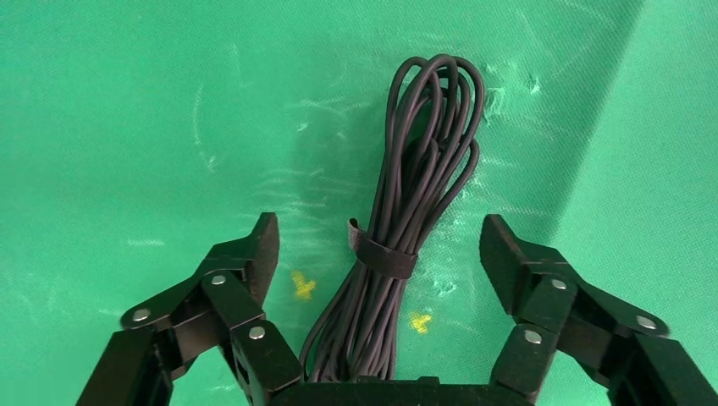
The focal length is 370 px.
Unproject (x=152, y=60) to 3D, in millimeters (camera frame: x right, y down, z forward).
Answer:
(-97, -69, 170)

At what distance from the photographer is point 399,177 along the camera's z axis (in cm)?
15.5

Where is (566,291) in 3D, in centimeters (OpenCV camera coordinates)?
(6.1, 2.5, 10.8)

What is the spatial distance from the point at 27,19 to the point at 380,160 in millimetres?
175

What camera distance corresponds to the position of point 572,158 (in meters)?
0.173

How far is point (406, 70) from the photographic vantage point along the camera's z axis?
15.4 centimetres

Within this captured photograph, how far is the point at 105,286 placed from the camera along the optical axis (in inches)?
7.65

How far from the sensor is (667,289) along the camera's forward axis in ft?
0.603

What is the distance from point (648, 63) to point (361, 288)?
0.163 m

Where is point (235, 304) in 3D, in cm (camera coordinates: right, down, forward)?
(-3.4, 2.6, 10.0)

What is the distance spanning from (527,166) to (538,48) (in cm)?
5.3

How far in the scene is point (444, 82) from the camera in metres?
0.160

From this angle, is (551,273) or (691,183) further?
(691,183)

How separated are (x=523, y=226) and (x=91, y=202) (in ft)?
0.712

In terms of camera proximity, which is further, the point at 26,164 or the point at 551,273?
the point at 26,164

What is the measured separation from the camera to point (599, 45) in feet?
0.533

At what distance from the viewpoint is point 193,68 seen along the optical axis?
0.559ft

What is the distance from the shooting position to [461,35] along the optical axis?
163mm

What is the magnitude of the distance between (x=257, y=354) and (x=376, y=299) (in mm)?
85

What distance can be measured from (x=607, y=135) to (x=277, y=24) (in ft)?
0.526
